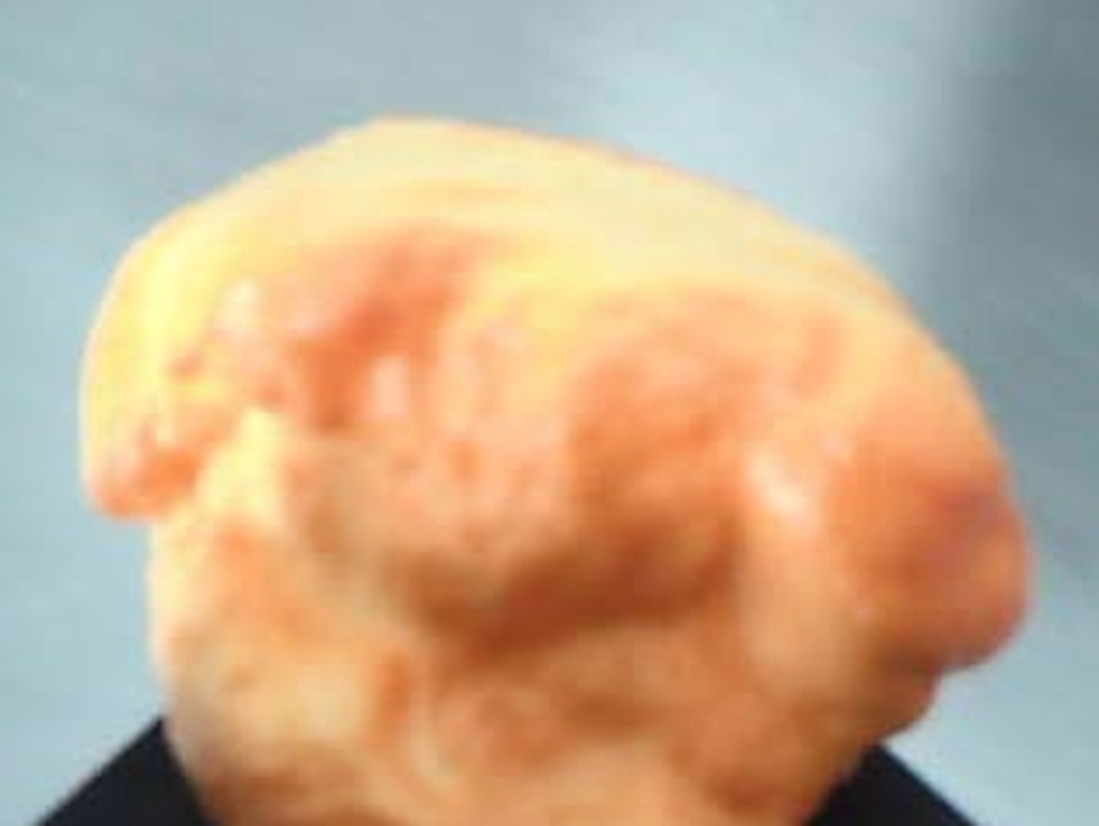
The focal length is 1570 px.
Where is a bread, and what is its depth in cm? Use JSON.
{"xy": [537, 593], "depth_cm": 7.4}
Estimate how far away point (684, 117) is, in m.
0.22
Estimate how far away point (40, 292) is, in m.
0.26
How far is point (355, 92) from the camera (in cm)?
23.7
